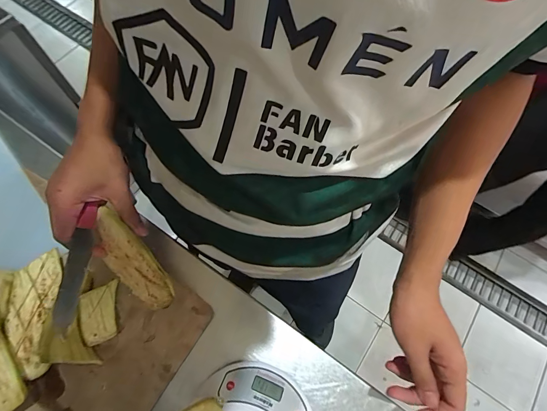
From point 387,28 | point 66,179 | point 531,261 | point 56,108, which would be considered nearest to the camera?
point 387,28

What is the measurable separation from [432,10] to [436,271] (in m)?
0.272

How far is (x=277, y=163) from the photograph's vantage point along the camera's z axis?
236 millimetres

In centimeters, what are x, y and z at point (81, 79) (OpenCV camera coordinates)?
(-111.1, -73.1, 179.9)

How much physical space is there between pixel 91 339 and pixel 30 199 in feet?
1.145

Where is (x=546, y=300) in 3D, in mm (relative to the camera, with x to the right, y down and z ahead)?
(1221, 424, 1386)

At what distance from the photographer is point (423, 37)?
0.510 ft

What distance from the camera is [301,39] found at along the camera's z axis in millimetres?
169

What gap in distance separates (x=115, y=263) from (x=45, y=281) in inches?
4.41

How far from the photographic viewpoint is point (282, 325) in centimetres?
43.5

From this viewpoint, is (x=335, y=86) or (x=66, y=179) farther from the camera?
(x=66, y=179)

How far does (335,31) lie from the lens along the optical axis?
0.509 ft

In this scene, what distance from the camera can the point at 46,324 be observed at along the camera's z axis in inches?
15.55

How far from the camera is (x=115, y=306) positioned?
1.397 feet

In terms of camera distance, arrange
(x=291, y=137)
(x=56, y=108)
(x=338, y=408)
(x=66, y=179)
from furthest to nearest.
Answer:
(x=56, y=108)
(x=338, y=408)
(x=66, y=179)
(x=291, y=137)

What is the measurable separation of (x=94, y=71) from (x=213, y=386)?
398 mm

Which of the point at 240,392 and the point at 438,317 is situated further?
the point at 240,392

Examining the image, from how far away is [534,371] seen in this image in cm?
126.5

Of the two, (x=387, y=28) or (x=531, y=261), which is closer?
(x=387, y=28)

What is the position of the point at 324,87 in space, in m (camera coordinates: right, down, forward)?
(0.031, -0.072, 0.189)

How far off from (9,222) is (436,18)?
2.282ft

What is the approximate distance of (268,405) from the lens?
1.190ft

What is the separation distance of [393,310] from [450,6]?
300 mm
